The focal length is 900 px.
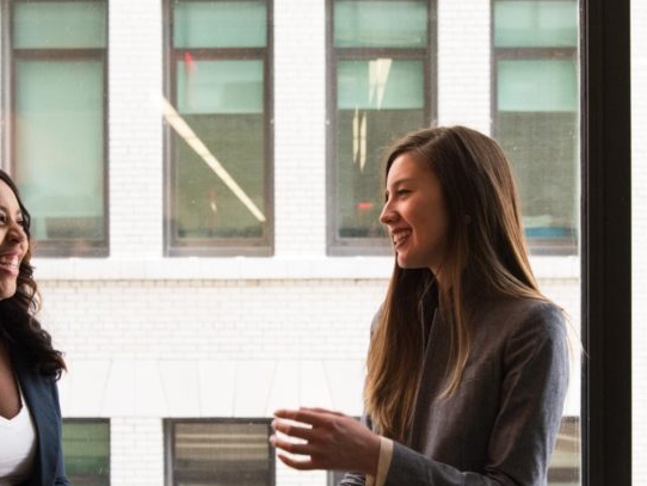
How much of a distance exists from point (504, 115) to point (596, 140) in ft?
0.80

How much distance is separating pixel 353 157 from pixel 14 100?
2.91 ft

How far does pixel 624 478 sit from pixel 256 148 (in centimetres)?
123

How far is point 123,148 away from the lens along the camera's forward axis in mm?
2313

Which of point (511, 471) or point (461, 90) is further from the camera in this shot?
point (461, 90)

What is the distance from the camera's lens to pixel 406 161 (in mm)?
1749

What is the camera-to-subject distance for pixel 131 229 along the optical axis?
226 centimetres

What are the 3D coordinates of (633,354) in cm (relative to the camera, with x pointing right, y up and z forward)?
(76, -28, 224)

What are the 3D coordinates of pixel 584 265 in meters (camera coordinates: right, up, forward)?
(0.63, -0.06, 2.22)

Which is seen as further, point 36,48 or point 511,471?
point 36,48

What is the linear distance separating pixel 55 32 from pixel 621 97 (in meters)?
1.41

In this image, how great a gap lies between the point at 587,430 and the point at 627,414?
0.10 metres

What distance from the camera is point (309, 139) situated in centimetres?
234

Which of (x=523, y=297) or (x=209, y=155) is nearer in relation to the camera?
(x=523, y=297)

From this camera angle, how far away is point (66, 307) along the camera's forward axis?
88.5 inches

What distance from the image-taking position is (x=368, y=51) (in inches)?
93.0

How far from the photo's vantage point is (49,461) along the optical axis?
1.69 metres

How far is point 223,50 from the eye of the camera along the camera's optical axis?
2.35 metres

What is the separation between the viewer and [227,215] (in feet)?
7.59

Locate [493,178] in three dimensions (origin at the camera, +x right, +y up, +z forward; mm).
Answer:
(315, 118, 1701)

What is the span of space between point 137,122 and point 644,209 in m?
1.30
